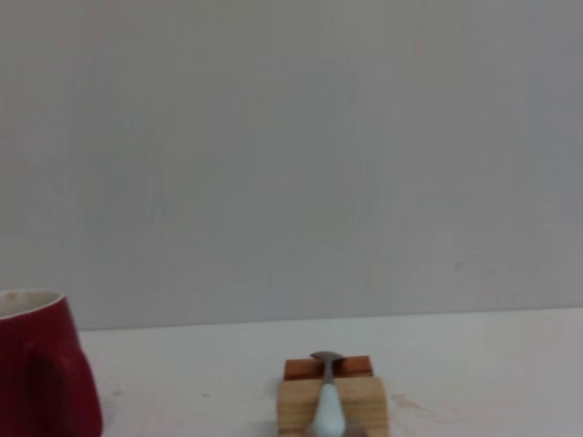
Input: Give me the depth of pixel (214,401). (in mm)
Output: 382mm
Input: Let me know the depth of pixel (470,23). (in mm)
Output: 497mm
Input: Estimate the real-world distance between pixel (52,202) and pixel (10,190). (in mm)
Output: 41mm
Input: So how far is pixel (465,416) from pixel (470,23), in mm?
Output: 339mm
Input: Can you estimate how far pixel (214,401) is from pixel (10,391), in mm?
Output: 135mm
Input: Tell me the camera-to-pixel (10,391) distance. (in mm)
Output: 289mm
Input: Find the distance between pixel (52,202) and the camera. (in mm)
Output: 537mm
